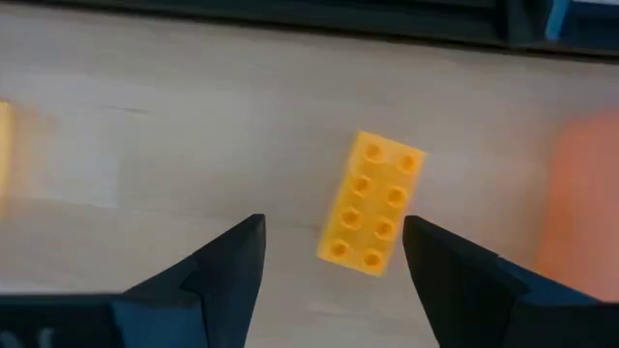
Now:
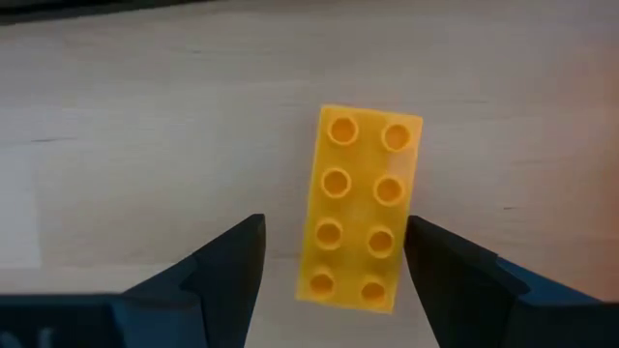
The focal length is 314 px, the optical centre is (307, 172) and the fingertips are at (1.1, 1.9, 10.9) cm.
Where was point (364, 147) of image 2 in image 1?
[384, 166]
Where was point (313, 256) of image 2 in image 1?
[337, 231]
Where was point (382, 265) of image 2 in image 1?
[382, 244]
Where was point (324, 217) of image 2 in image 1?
[349, 207]
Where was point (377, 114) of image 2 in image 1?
[397, 146]
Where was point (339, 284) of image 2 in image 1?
[351, 252]
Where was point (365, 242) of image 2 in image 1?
[373, 227]
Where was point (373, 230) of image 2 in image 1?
[380, 221]
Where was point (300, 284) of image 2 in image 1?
[323, 248]
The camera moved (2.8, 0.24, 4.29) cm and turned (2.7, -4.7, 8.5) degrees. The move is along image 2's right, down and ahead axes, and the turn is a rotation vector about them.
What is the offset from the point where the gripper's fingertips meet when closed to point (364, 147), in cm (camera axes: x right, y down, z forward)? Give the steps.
Same point in image 1: (384, 166)
Lens distortion: small
Corrected for the turn = (384, 166) rotated by (-2.7, 4.7, -8.5) degrees = (411, 167)
Parallax in x = 411 − 364 = 47 px
Pixels from centre = 411 − 307 = 104 px
Depth = (focal length × move right − pixels from centre × move ahead) / parallax = (314 × 2.8 − 104 × 4.29) / 47 = (879.2 − 446.16) / 47 = 433.04 / 47 = 9.2 cm
Right of the camera = (x − centre x) × depth / focal length = (364 − 307) × 9.2 / 314 = 1.7 cm
Down from the camera = (y − centre y) × depth / focal length = (147 − 172) × 9.2 / 314 = -0.7 cm
Offset = (right, down, depth) − fingertips = (1.7, -0.7, 9.2) − (1.1, 1.9, 10.9) = (0.6, -2.6, -1.7) cm
Is that point where the fingertips would close? no
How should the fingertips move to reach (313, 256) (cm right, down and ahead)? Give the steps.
Same point in image 1: (337, 231)
Lens distortion: small
Corrected for the turn = (337, 231) rotated by (-2.7, 4.7, -8.5) degrees = (373, 240)
Parallax in x = 373 − 313 = 60 px
Pixels from centre = 373 − 307 = 66 px
Depth = (focal length × move right − pixels from centre × move ahead) / parallax = (314 × 2.8 − 66 × 4.29) / 60 = (879.2 − 283.14) / 60 = 596.06 / 60 = 9.9 cm
Right of the camera = (x − centre x) × depth / focal length = (313 − 307) × 9.9 / 314 = 0.2 cm
Down from the camera = (y − centre y) × depth / focal length = (256 − 172) × 9.9 / 314 = 2.6 cm
Offset = (right, down, depth) − fingertips = (0.2, 2.6, 9.9) − (1.1, 1.9, 10.9) = (-0.9, 0.7, -1.0) cm
Is that point where the fingertips would close? yes
